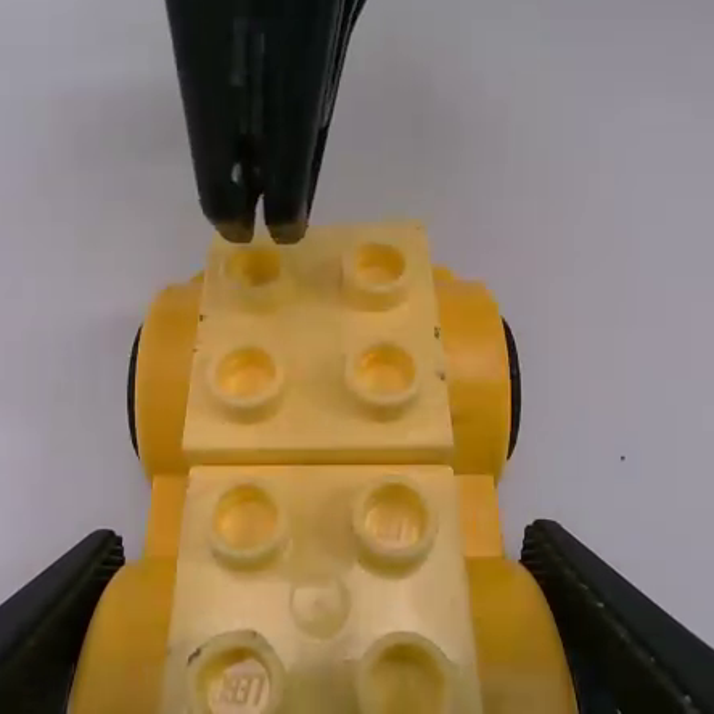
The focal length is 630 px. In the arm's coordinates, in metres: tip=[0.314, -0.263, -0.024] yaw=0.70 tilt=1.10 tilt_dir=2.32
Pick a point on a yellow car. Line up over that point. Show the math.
Yellow car: pixel (320, 346)
Where the gripper would land: (322, 561)
Error right in the picture ≈ 0.003 m
Error up in the picture ≈ 0.018 m
Picture right, in the arm's axes = (cos(yaw), sin(yaw)) = (cos(0.70), sin(0.70)) = (0.765, 0.644)
Picture up, in the arm's axes = (-sin(yaw), cos(yaw)) = (-0.644, 0.765)
Move = error right * picture right + error up * picture up = 0.003 * (0.765, 0.644) + 0.018 * (-0.644, 0.765) = (-0.009, 0.016) m
Target = tip + move = (0.314, -0.263) + (-0.009, 0.016) = (0.305, -0.247) m
Length of the move = sqrt((-0.009)^2 + 0.016^2) = 0.018 m
Lined up before moving (within 0.02 m)? 0.018 < 0.02, so yes
